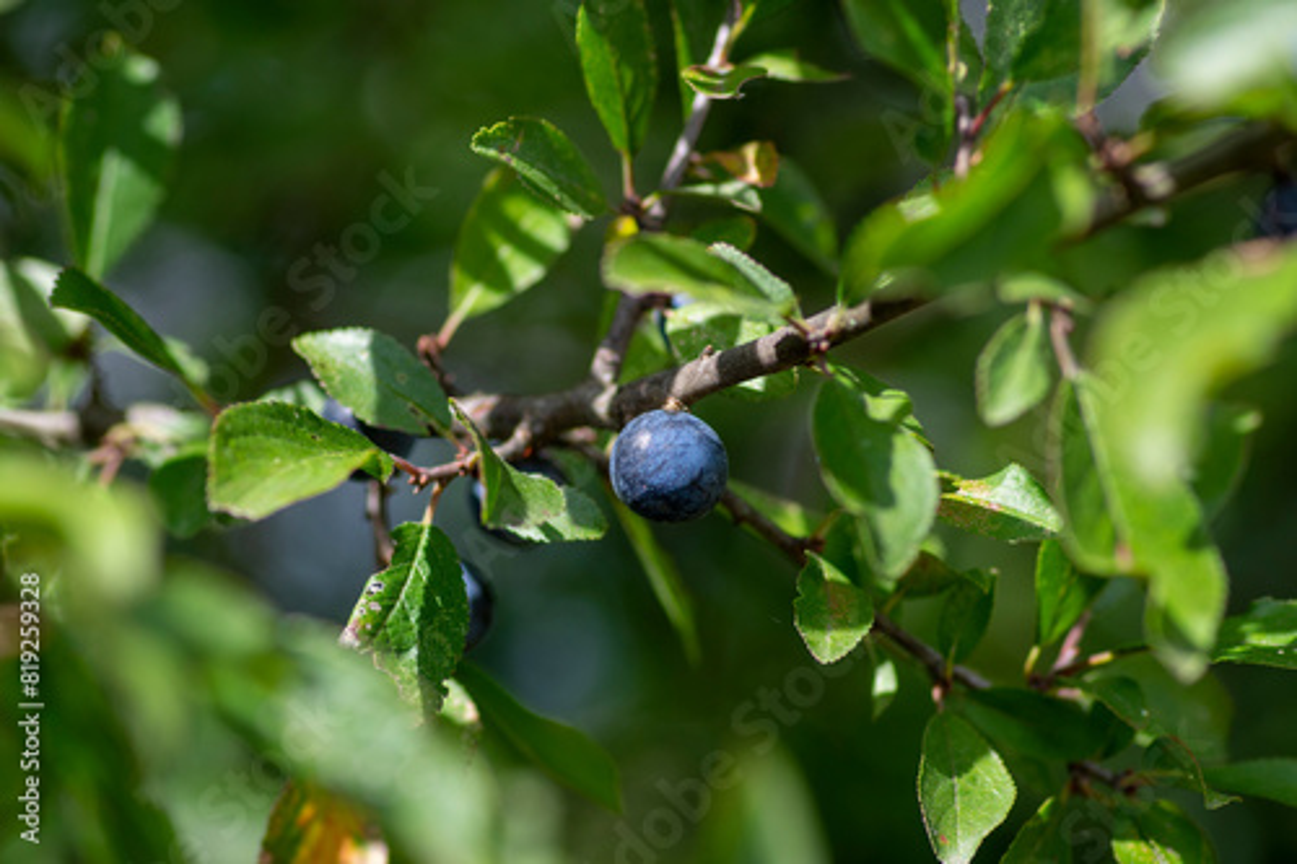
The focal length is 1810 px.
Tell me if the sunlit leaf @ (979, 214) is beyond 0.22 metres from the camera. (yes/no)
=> No
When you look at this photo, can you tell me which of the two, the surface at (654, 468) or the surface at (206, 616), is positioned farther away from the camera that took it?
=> surface at (654, 468)
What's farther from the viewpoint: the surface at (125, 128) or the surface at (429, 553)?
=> surface at (125, 128)
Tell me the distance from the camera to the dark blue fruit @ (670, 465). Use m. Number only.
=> 0.204
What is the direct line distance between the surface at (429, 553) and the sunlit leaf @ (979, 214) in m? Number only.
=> 0.087
